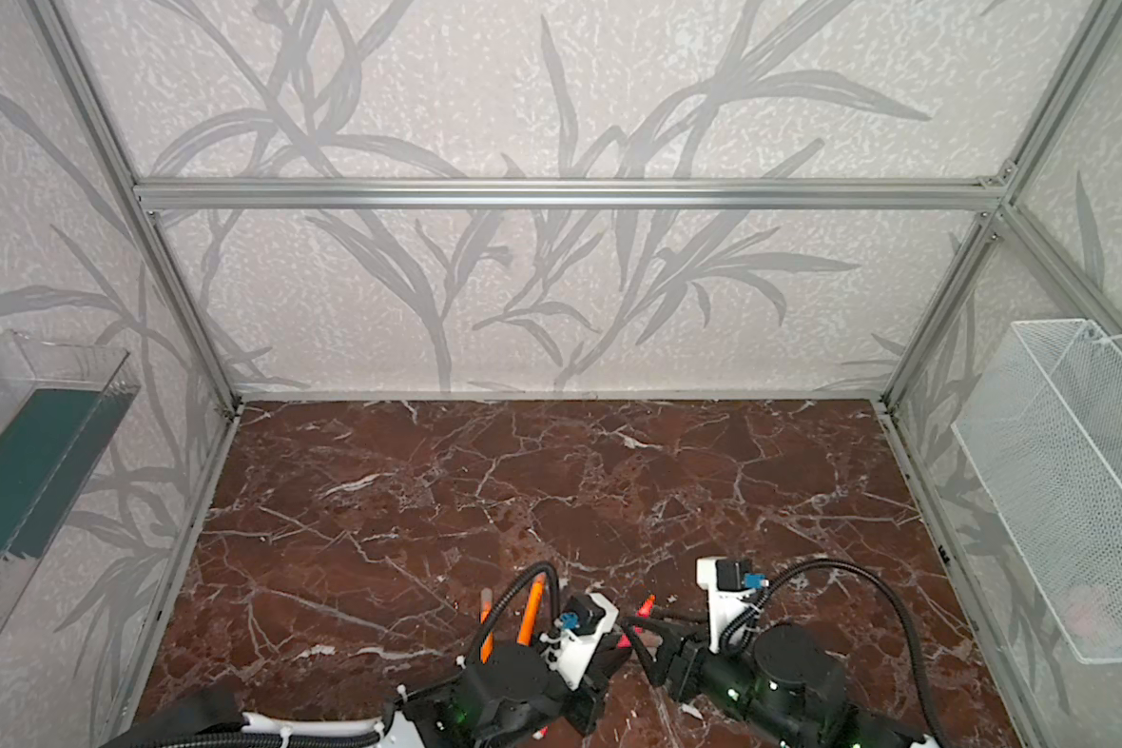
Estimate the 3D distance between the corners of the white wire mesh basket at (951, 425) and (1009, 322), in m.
0.166
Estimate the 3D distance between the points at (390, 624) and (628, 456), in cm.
46.5
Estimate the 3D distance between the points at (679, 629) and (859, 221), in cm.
70.4
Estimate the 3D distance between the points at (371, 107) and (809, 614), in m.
0.897
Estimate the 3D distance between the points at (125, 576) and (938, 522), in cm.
123.4
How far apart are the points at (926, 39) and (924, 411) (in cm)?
60.0
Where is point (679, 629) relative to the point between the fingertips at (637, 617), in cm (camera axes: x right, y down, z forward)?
2.9, -0.7, -8.3
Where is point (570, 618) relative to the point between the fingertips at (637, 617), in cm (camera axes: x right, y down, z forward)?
-8.0, -2.4, -11.0
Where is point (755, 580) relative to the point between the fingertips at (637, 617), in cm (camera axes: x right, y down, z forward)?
9.9, -5.7, -9.8
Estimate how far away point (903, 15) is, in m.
0.825
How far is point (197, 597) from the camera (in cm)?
99.2
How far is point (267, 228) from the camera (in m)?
1.024
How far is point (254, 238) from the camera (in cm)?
103.9
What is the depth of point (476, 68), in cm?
86.4
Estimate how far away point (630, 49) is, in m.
0.851
